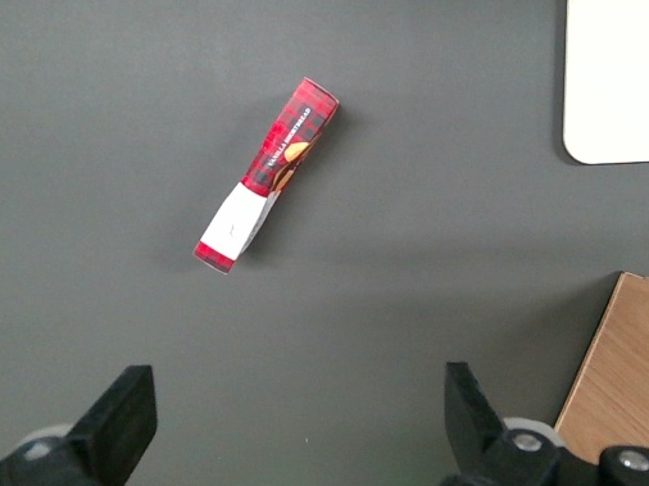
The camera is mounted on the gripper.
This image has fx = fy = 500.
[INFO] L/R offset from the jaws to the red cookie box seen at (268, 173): 5 centimeters to the left
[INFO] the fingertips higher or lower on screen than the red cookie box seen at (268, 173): lower
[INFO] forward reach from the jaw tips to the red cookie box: 34 centimeters
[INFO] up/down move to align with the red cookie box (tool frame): 3 centimeters up
